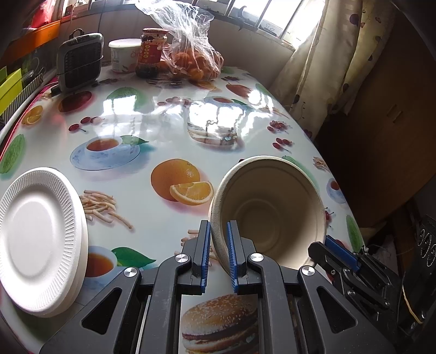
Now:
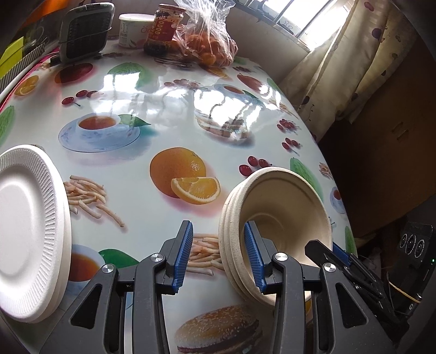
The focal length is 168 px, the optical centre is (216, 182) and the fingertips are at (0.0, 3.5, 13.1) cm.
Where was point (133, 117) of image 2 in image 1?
[133, 137]
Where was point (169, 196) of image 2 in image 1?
[169, 200]
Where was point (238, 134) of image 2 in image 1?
[228, 141]
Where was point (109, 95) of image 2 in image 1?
[110, 119]
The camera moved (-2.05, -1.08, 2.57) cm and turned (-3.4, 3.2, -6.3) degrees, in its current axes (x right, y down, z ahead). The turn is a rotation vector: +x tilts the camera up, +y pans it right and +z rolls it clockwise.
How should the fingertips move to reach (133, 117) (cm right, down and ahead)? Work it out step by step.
Same point in image 1: (133, 137)
Lens distortion: too large to triangulate
Depth ≈ 18.8 cm
Right of the camera ≈ -10.9 cm
Down from the camera ≈ -8.6 cm
Offset = (right, down, depth) − fingertips = (-10.9, -8.6, 18.8) − (0.0, 3.5, 13.1) = (-10.9, -12.1, 5.7) cm
If I closed now, would that point be between the fingertips? no
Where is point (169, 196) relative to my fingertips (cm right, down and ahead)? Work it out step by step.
Same point in image 1: (169, 200)
Lens distortion: small
With the camera's turn undone = (169, 200) rotated by (3.4, -3.2, 6.3) degrees = (158, 184)
Parallax in y = 184 − 196 = -12 px
Pixels from centre = 184 − 182 = 2 px
Depth = (focal length × move down − pixels from centre × move ahead) ÷ parallax = (168 × (-1.08) − 2 × 2.57) ÷ (-12) = (-181.44 − 5.14) ÷ (-12) = -186.58 ÷ (-12) = 15.5 cm
Right of the camera ≈ -4.6 cm
Down from the camera ≈ 1.3 cm
Offset = (right, down, depth) − fingertips = (-4.6, 1.3, 15.5) − (0.0, 3.5, 13.1) = (-4.6, -2.2, 2.4) cm
If I closed now, would that point be between the fingertips? no
